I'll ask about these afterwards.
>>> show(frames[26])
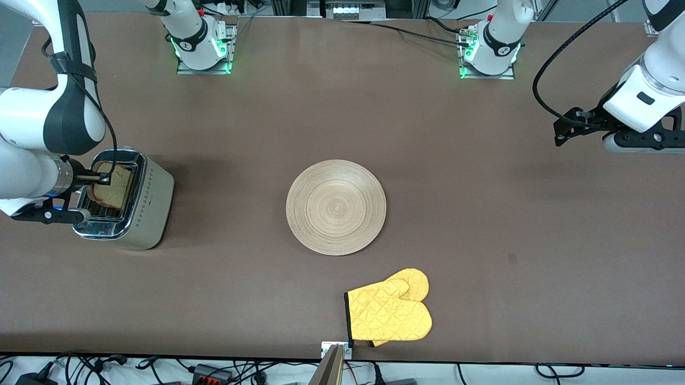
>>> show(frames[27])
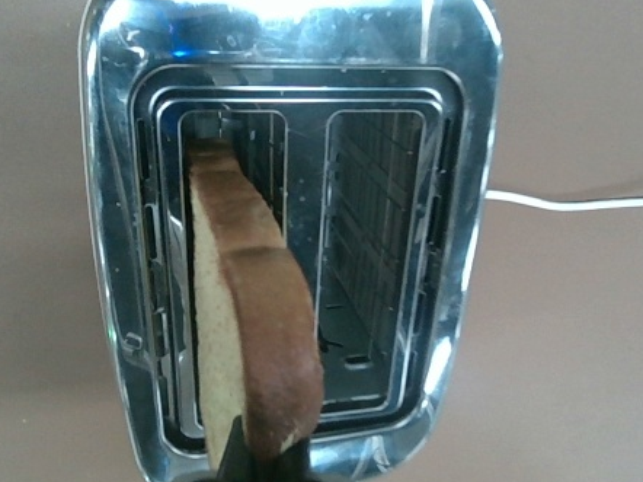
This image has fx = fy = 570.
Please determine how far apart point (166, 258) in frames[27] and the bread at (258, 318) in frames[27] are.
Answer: Approximately 3.5 inches.
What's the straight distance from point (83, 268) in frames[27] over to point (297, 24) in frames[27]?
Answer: Approximately 10.9 inches.
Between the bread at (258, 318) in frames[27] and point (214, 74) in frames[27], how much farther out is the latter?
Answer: Approximately 2.0 inches.
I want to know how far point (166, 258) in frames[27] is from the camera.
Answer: Approximately 8.3 inches.
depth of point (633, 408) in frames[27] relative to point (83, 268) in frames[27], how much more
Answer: Approximately 8.2 inches.
